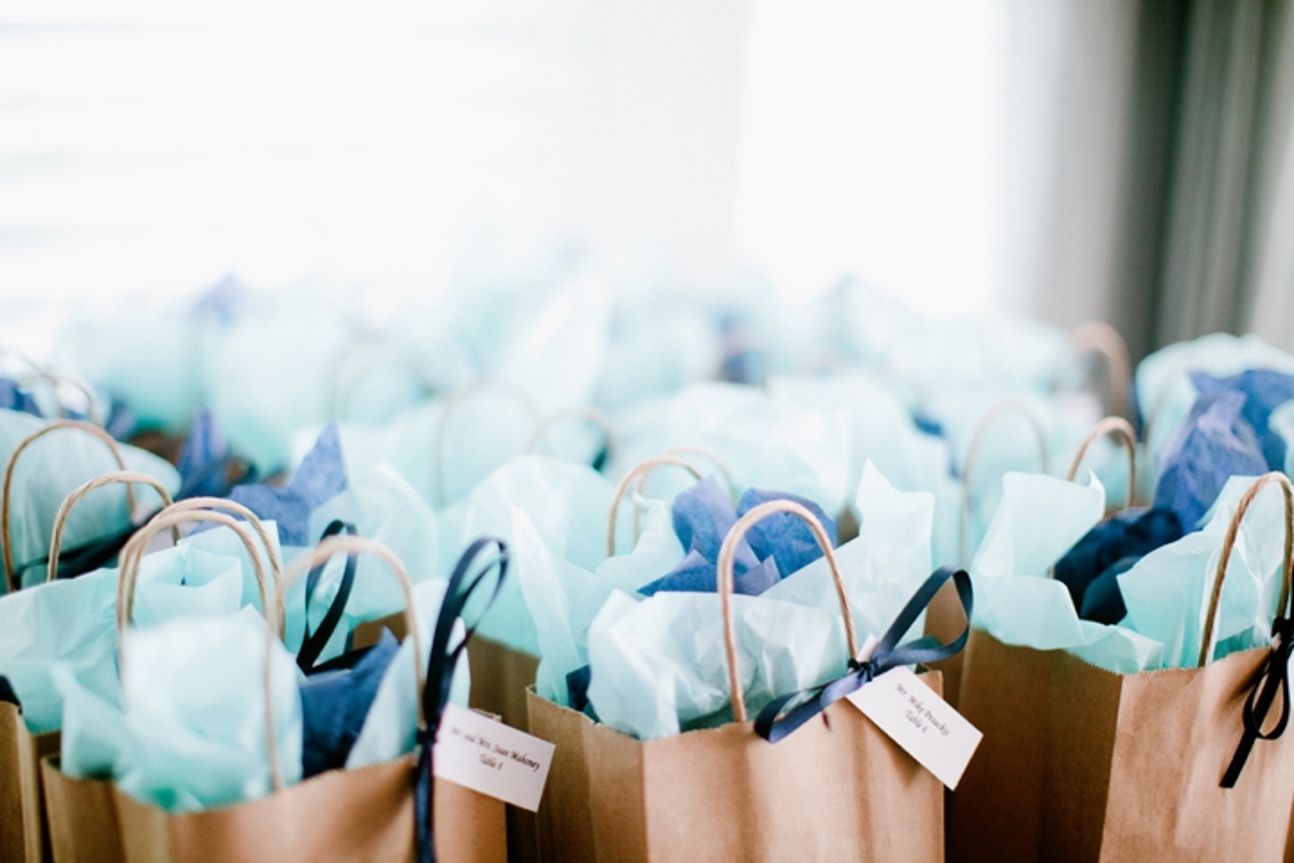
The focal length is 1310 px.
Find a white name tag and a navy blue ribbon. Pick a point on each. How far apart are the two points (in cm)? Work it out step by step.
White name tag: pixel (919, 721), depth ≈ 54.2 cm
Navy blue ribbon: pixel (876, 664), depth ≈ 53.2 cm
Difference in the image plane ≈ 3.2 cm
Depth difference = 54.2 − 53.2 = 1.0 cm
Straight-line distance = √(difference in the image plane² + depth difference²) = √(3.2² + 1.0²) = 3.4 cm
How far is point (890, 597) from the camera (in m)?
0.56
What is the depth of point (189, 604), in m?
0.53
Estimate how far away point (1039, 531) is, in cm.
60.4
